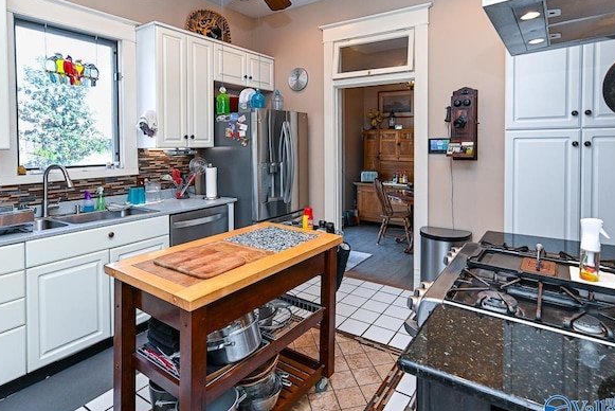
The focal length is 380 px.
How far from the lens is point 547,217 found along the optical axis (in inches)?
104

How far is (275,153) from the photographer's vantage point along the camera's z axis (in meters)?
3.75

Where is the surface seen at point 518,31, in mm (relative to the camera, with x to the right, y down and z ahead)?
(775, -640, 1397)

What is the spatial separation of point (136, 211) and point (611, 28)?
313cm

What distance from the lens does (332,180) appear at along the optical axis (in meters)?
4.16

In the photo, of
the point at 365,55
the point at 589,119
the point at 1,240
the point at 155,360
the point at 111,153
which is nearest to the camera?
the point at 155,360

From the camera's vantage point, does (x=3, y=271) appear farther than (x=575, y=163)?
No

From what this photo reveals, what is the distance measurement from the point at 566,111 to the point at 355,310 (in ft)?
6.95

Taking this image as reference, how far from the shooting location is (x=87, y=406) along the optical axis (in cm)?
200

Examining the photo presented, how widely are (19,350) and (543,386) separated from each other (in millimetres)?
2523

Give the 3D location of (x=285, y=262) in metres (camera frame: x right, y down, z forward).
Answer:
(-0.10, 0.25, 1.65)

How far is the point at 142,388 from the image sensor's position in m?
2.17

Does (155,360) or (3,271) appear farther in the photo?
(3,271)

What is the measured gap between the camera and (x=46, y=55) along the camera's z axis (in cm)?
281

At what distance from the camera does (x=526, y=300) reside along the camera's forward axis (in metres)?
1.08

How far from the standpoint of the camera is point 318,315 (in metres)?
2.05

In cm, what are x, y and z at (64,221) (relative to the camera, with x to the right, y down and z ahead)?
(-169, 11, 264)

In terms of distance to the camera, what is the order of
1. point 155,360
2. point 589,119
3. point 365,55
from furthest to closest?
point 365,55 > point 589,119 > point 155,360

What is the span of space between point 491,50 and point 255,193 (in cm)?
238

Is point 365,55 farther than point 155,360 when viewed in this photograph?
Yes

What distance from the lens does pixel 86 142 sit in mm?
3105

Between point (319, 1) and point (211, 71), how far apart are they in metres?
1.43

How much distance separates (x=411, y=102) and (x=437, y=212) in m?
3.66
